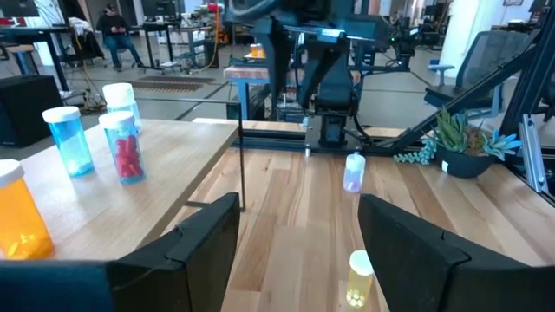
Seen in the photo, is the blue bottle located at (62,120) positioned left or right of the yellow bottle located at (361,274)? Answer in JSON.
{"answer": "left"}
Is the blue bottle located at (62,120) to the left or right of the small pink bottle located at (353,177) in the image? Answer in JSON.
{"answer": "left"}
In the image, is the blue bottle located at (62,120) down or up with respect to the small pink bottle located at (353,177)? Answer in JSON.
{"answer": "up"}
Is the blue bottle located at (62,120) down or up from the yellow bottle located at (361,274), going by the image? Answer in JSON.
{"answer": "up"}
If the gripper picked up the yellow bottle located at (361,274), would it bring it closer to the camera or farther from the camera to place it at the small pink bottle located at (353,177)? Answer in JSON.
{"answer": "farther"}
